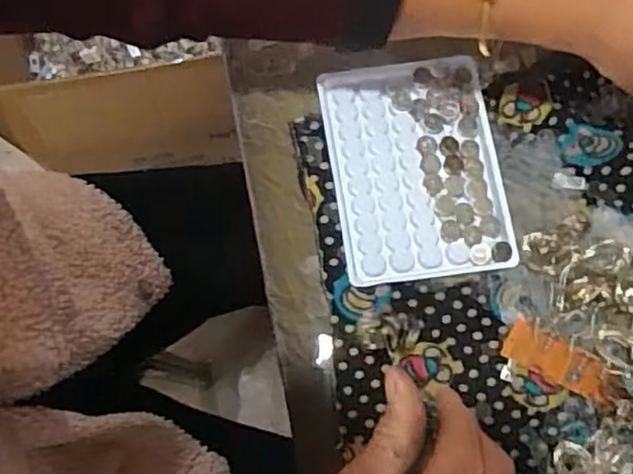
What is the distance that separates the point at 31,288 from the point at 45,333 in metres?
0.02

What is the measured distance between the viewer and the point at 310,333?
0.36 metres

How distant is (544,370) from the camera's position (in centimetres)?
34.6

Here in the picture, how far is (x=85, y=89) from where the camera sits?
836 mm

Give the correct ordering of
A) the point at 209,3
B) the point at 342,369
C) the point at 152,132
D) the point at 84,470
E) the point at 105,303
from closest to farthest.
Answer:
the point at 209,3 < the point at 342,369 < the point at 84,470 < the point at 105,303 < the point at 152,132

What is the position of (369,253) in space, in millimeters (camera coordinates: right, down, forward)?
(30, 9, 364)

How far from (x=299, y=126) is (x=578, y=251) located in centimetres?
17.0

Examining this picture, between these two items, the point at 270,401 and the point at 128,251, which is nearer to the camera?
the point at 128,251

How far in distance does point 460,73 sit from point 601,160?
0.09 meters

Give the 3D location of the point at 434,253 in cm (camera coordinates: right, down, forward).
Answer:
(6.6, 0.9, 36.3)

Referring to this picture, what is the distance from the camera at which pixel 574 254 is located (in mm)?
352

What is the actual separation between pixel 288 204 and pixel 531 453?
0.609ft

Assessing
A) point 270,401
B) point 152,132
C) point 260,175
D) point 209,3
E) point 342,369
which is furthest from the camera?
point 152,132

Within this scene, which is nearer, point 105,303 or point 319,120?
point 319,120

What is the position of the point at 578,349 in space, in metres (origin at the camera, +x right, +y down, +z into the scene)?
(0.137, 0.059, 0.343)

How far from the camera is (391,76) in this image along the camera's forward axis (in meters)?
0.39

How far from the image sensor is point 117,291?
0.50 m

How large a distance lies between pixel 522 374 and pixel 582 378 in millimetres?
29

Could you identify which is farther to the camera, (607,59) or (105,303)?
(105,303)

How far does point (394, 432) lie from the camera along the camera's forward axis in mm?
281

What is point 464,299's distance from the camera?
36.0 centimetres

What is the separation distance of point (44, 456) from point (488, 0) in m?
0.36

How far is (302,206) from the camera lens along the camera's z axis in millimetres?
373
